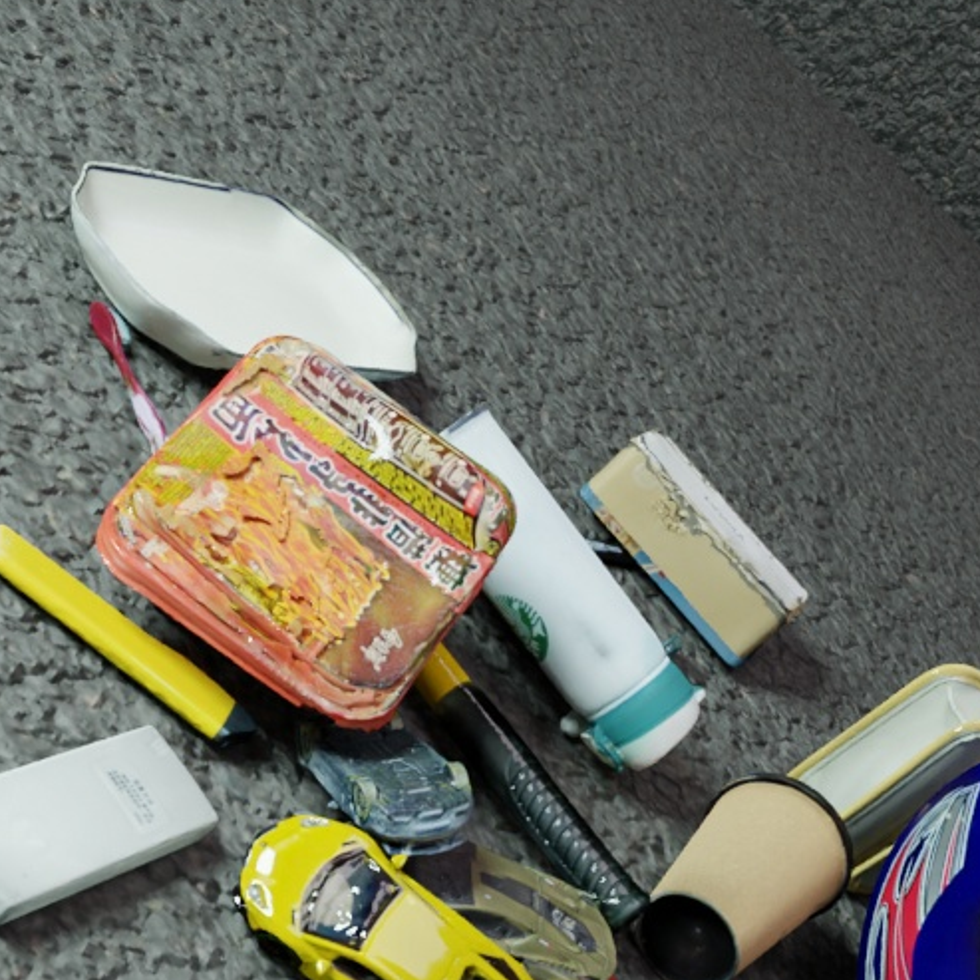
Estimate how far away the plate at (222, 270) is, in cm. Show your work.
Edge pixels: (80, 250), (410, 320)
Physical size across the line of sight ≈ 20.4 cm
Size in pixels = √((410 - 80)² + (320 - 250)²) = 337 px
Focal length ≈ 1820 px
Depth = focal length · physical size / size in pixels = 1820 · 20.4 / 337 = 110.2 cm
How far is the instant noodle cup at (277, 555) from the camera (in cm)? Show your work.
Edge pixels: (166, 439), (444, 638)
Physical size across the line of sight ≈ 16.9 cm
Size in pixels = √((444 - 166)² + (638 - 439)²) = 342 px
Depth = focal length · physical size / size in pixels = 1820 · 16.9 / 342 = 89.9 cm
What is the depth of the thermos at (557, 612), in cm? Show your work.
Edge pixels: (443, 431), (681, 742)
Physical size across the line of sight ≈ 22.6 cm
Size in pixels = √((681 - 443)² + (742 - 431)²) = 392 px
Depth = focal length · physical size / size in pixels = 1820 · 22.6 / 392 = 104.9 cm
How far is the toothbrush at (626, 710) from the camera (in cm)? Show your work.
Edge pixels: (564, 728), (674, 649)
Physical size across the line of sight ≈ 8.5 cm
Size in pixels = √((674 - 564)² + (728 - 649)²) = 135 px
Depth = focal length · physical size / size in pixels = 1820 · 8.5 / 135 = 114.6 cm
